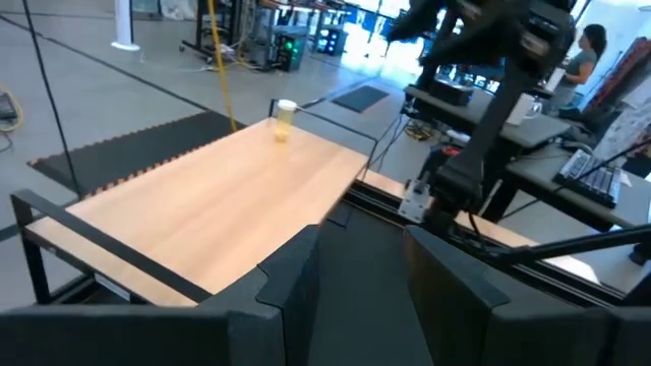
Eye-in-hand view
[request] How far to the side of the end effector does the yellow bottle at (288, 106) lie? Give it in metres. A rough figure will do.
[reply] For the yellow bottle at (288, 106): 0.07 metres left.
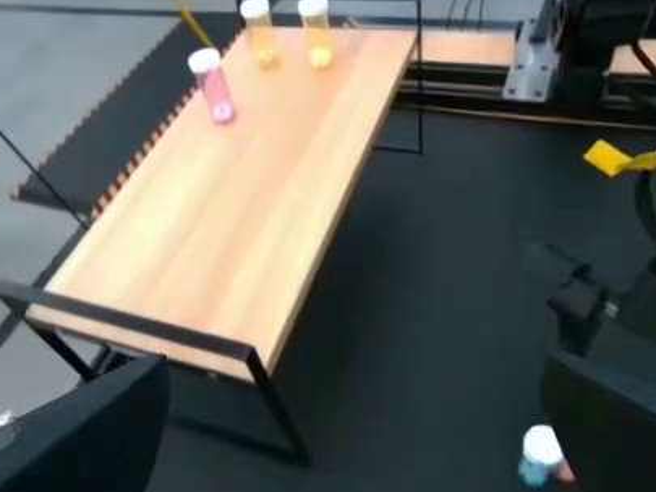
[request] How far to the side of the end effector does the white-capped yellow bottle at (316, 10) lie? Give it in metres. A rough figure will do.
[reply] For the white-capped yellow bottle at (316, 10): 0.01 metres left.
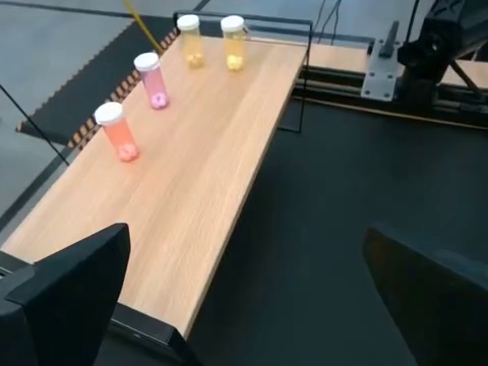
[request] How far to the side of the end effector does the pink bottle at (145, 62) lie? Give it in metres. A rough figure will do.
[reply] For the pink bottle at (145, 62): 0.09 metres left.
